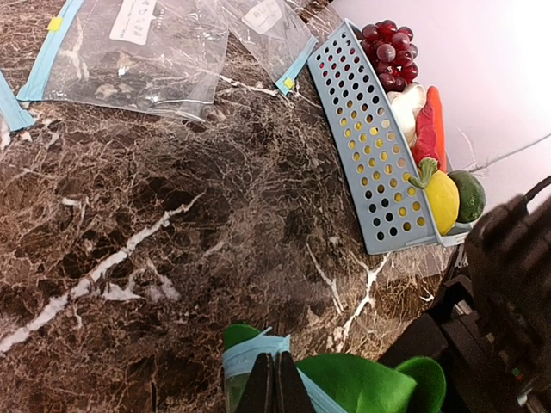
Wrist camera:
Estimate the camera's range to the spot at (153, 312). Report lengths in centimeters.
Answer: 14.5
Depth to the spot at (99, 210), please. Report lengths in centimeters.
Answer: 14.4
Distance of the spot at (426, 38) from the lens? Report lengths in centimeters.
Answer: 56.5
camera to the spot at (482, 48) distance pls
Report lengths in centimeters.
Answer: 48.4
